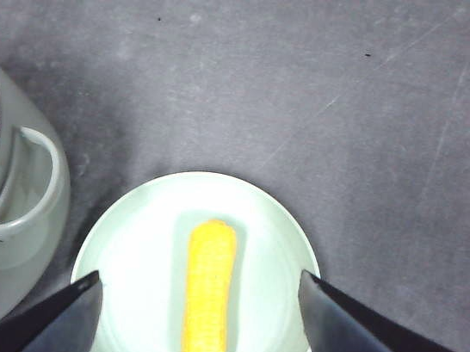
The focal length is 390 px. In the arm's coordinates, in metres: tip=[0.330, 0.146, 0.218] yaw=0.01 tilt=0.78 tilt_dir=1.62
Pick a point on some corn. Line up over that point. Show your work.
Corn: at (208, 310)
Going straight down, the gripper lands at: (205, 328)
Offset right in the picture ≈ 0.003 m
Offset up in the picture ≈ 0.013 m
Picture right, in the arm's axes = (cos(yaw), sin(yaw)) = (cos(0.01), sin(0.01)) = (1.000, 0.010)
Picture up, in the arm's axes = (-sin(yaw), cos(yaw)) = (-0.010, 1.000)
Move = offset right · picture right + offset up · picture up = 0.003 · (1.000, 0.010) + 0.013 · (-0.010, 1.000) = (0.003, 0.013) m
New position = tip + move = (0.330, 0.146) + (0.003, 0.013) = (0.333, 0.159) m
Distance to move = √(0.003² + 0.013²) = 0.013 m
Lined up to begin with (within 0.02 m)? 0.013 < 0.02, so yes
